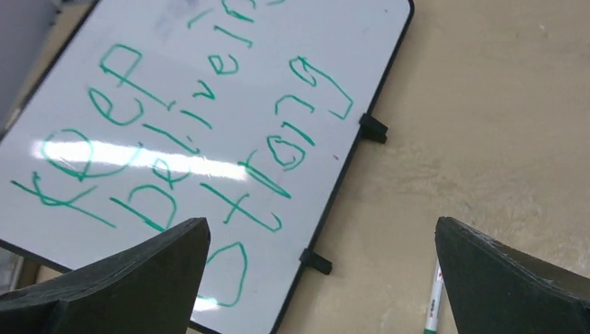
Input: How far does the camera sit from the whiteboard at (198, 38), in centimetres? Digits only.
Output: 40.1
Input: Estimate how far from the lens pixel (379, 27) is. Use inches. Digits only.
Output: 16.9
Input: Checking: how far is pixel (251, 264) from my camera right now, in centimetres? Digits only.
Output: 36.8
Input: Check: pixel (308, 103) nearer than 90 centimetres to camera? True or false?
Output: true
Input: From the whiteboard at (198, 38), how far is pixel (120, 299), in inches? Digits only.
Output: 14.0
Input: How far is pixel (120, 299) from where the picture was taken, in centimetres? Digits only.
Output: 9.0
